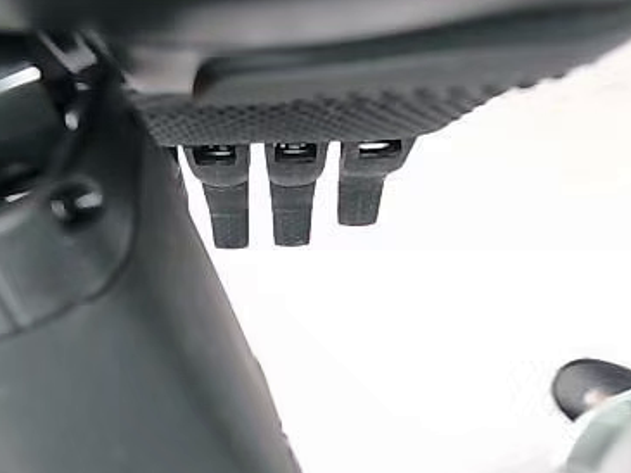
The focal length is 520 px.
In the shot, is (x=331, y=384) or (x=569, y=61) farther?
(x=331, y=384)

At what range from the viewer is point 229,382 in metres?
0.060

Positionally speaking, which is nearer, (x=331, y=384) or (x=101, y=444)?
(x=101, y=444)

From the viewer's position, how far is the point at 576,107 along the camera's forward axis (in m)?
0.506

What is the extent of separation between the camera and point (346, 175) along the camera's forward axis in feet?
0.499

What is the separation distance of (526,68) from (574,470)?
0.267m

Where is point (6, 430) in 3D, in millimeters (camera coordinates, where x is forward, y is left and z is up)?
(48, 32, -20)

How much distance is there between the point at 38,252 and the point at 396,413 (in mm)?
520

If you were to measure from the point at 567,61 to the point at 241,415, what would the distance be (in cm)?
5.3

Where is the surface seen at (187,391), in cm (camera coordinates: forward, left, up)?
(5.5, 1.4, -1.7)

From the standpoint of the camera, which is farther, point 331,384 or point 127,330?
point 331,384

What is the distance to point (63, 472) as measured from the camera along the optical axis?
5.1cm

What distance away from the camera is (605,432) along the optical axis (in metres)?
0.274

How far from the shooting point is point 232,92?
0.214ft

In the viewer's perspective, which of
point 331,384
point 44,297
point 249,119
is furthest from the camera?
point 331,384

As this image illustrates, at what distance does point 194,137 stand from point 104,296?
5.7cm

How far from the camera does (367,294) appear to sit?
549mm

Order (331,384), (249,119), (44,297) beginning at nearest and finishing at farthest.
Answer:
(44,297) → (249,119) → (331,384)

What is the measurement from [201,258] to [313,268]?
512 millimetres

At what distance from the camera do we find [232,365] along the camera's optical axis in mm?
62

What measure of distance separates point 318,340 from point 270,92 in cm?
50.9

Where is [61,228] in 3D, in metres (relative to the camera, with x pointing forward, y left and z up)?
(0.045, 0.024, 0.001)

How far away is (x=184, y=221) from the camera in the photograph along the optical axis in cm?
6.0
